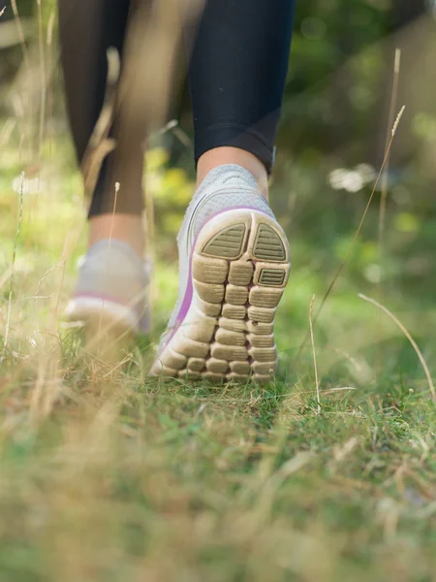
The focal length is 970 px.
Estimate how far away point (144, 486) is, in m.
0.664
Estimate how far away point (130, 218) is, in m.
1.137
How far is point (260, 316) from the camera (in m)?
0.927
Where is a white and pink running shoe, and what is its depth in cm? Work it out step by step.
Pixel: (226, 283)
Edge pixels: (214, 380), (239, 167)
Size in pixels = √((239 - 214)² + (380 - 167)²) = 214 px
Real size ≈ 20.4 cm
Distance = focal length × real size / size in pixels = 970 × 20.4 / 214 = 92.5 cm
